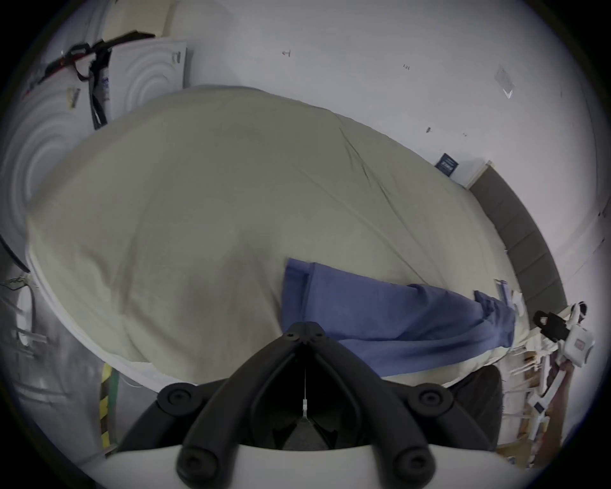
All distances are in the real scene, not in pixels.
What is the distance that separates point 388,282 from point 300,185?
20.2 centimetres

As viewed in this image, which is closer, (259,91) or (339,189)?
(339,189)

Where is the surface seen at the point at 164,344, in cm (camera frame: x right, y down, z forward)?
(-13.5, 9.4, 12.0)

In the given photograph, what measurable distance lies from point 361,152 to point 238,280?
0.467 metres

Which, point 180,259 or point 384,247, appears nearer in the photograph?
point 180,259

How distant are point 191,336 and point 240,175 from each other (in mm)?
225

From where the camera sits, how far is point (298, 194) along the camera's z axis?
0.270m

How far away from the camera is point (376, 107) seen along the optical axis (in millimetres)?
817

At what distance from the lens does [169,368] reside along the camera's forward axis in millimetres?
112

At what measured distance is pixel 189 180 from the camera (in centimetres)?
21.4

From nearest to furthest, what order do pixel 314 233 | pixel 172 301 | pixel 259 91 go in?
pixel 172 301, pixel 314 233, pixel 259 91

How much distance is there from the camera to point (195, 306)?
0.150 metres

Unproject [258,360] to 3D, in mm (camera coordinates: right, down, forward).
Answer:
(-20, 49, 65)

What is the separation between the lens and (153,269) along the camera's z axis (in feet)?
0.485

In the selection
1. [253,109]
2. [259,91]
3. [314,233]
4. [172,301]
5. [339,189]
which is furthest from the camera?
[259,91]

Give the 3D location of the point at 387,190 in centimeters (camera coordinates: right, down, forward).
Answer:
(19.3, -13.0, 38.7)

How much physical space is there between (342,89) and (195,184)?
3.398ft

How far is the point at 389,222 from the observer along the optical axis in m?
0.319

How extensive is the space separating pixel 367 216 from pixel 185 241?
0.913 feet

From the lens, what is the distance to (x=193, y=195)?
206 mm

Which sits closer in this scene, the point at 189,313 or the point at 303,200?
the point at 189,313

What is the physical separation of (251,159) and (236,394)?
314mm

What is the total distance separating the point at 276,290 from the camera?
18.8cm
